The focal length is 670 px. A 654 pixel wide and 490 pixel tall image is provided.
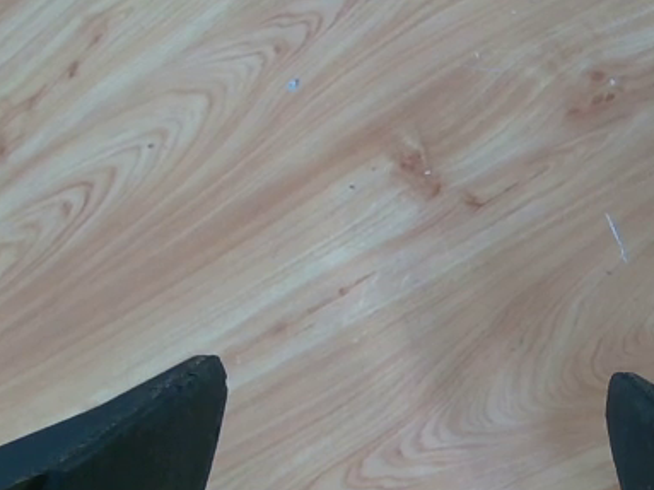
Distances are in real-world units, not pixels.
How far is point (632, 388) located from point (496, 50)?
0.729 feet

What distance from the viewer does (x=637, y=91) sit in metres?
0.284

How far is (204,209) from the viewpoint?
36.1 centimetres

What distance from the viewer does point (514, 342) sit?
293 mm

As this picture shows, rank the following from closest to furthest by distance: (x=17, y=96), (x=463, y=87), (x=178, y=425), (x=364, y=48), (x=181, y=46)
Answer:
(x=178, y=425) < (x=463, y=87) < (x=364, y=48) < (x=181, y=46) < (x=17, y=96)

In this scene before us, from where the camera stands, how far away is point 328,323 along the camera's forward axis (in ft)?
1.075

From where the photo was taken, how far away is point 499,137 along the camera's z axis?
30.6 centimetres

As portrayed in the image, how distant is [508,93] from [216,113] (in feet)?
0.498

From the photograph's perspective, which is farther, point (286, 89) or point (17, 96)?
point (17, 96)

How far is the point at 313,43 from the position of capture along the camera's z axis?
34.7 cm

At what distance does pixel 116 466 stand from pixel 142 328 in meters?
0.275

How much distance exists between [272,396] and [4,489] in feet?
0.855

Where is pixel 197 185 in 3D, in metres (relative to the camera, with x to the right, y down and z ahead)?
(-0.066, -0.031, 0.364)

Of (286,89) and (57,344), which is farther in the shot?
(57,344)

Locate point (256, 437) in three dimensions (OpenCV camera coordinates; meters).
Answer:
(-0.035, 0.097, 0.336)

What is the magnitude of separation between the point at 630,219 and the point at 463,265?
7.7 cm

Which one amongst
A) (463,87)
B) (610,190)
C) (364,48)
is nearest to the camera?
(610,190)

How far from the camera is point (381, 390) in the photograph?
0.314 meters

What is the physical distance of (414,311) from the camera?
31.2 centimetres

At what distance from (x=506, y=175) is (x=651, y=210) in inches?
2.60

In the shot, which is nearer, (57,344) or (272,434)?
(272,434)

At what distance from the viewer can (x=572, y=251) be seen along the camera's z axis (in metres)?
0.287

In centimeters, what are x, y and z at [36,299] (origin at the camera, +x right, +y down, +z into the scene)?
(-16.2, 3.2, 39.6)
